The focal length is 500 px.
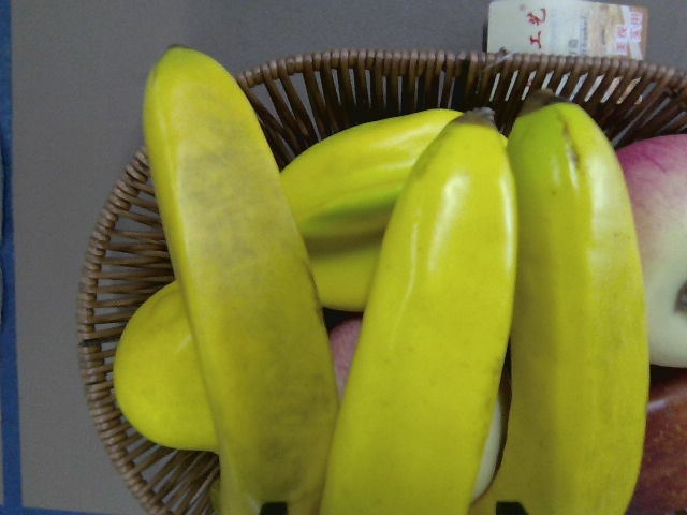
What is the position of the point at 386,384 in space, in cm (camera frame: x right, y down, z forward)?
(1.1, 3.3, 12.9)

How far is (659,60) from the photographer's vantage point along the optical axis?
8.77 inches

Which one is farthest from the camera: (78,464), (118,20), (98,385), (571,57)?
(78,464)

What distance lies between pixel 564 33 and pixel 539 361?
5.89 inches

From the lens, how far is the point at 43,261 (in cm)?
24.5

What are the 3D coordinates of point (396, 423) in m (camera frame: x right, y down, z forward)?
(0.014, 0.044, 0.130)

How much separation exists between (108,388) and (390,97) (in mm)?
167

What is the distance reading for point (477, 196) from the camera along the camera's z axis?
0.419 feet

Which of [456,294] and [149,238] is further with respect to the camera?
[149,238]

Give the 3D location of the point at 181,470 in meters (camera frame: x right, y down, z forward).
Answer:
(-0.073, 0.096, 0.221)

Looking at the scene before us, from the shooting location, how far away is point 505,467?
0.154m

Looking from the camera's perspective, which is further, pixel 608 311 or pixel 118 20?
pixel 118 20

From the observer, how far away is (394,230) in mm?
134

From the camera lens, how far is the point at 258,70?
18.4 centimetres

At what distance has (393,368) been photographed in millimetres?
128

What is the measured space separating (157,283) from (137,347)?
0.050m

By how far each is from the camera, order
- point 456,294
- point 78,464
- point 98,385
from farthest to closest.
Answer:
point 78,464 → point 98,385 → point 456,294

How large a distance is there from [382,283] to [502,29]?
14.5cm

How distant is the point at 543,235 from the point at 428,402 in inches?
2.21

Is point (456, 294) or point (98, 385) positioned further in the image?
point (98, 385)

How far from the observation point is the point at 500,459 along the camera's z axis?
0.156 m

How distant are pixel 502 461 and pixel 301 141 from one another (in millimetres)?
143

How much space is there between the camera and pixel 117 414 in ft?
0.689
